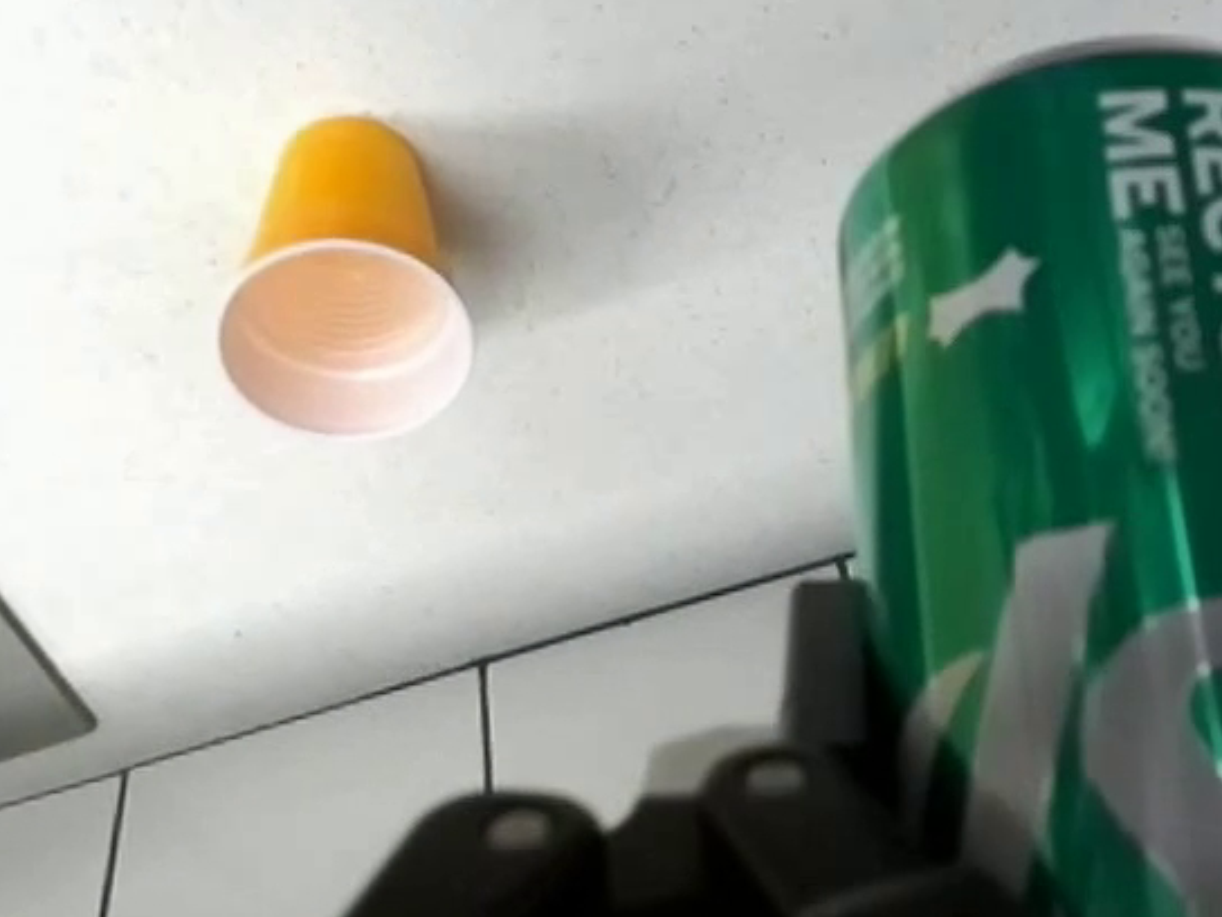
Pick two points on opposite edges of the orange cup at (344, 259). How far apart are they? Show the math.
Real size ≈ 13.2 cm
Endpoints: (344, 115), (344, 437)
Size in the image = 437 − 115 = 322 px
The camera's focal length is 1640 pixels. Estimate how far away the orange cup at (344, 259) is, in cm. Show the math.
Depth = focal length × real size ÷ size in the image = 1640 × 13.2 ÷ 322 = 67.2 cm
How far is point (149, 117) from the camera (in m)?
0.651
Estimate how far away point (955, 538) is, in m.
0.139
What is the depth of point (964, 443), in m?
0.141
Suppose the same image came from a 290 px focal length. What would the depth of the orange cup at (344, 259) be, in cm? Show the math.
Depth = focal length × real size ÷ size in the image = 290 × 13.2 ÷ 322 = 11.9 cm
